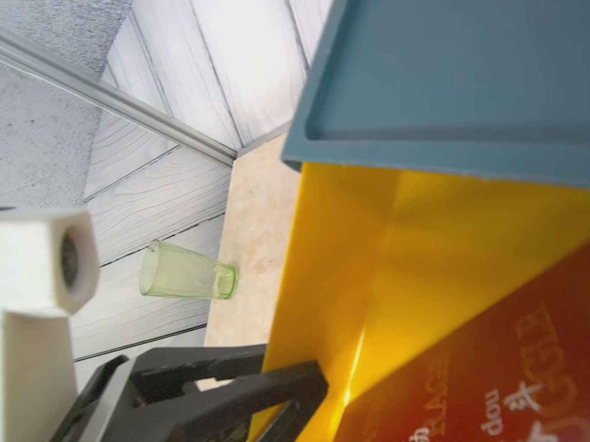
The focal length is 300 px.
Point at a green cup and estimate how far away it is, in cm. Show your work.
Location: (178, 274)
Edge pixels: (186, 297), (190, 251)
Size in pixels = sqrt((190 - 186)^2 + (297 - 251)^2) = 46 px
Physical size: about 6.8 cm
Depth = focal length * physical size / size in pixels = 300 * 6.8 / 46 = 44.3 cm
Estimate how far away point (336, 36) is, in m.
0.092
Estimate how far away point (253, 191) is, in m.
0.559
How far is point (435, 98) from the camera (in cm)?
6.9
